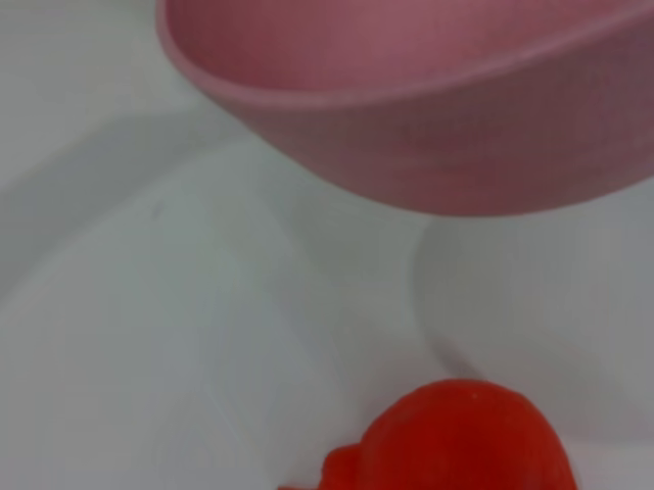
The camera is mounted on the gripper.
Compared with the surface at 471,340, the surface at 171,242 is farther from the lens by 37 millimetres.
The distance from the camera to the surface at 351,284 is 240 millimetres.
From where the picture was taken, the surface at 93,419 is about 230 millimetres away.
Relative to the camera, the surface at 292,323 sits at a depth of 234 millimetres.
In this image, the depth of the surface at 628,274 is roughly 233 millimetres.
